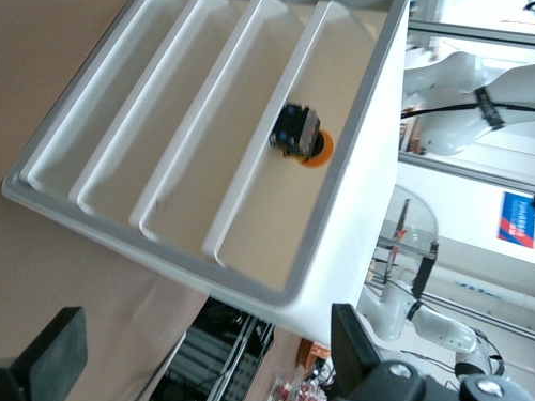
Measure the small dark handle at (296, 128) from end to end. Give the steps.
Real size ≈ 4.4 cm
Opposite edges: (287, 157), (304, 107)
Size in the image = √((304 − 287)² + (157 − 107)²) = 53 px
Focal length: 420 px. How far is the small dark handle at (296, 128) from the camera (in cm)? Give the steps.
Depth = focal length × real size ÷ size in the image = 420 × 4.4 ÷ 53 = 34.9 cm
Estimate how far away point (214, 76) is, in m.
0.361
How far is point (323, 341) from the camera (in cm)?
38.6
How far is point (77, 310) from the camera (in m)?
0.146
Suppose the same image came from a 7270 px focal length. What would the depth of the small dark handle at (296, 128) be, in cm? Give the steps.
Depth = focal length × real size ÷ size in the image = 7270 × 4.4 ÷ 53 = 603.5 cm
